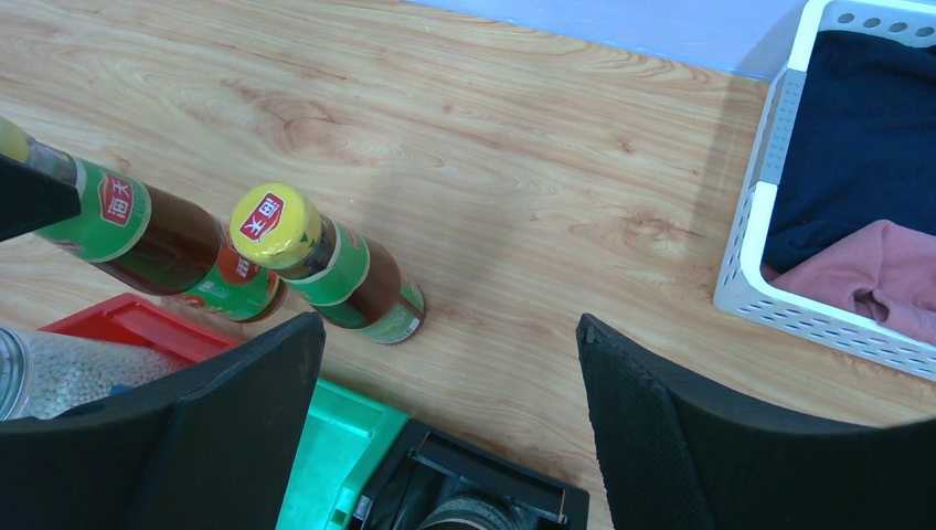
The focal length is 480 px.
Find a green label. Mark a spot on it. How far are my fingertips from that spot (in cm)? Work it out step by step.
Where the fingertips would meet: at (444, 324), depth ≈ 14.9 cm
Green label: at (98, 234), depth ≈ 19.3 cm
Forward = object depth − fingertip depth = 19.3 − 14.9 = 4.4 cm
Right of the fingertips ≈ -14.4 cm
Down from the fingertips ≈ -3.1 cm
Total distance = √(forward² + right² + down²) = √(4.4² + (-14.4)² + (-3.1)²) = 15.4 cm
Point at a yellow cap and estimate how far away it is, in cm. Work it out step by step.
Pixel: (274, 218)
Edges: (242, 197), (306, 255)
Size in pixels = √((306 − 242)² + (255 − 197)²) = 86 px
Real size ≈ 3.4 cm
Distance from the camera = focal length × real size / size in pixels = 480 × 3.4 / 86 = 19.0 cm
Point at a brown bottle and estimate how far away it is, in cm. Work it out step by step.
Pixel: (342, 271)
Edges: (305, 300), (352, 231)
Size in pixels = √((352 − 305)² + (300 − 231)²) = 83 px
Real size ≈ 3.8 cm
Distance from the camera = focal length × real size / size in pixels = 480 × 3.8 / 83 = 22.0 cm
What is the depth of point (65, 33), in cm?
48.6
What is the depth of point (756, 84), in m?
0.376
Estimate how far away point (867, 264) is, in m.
0.252
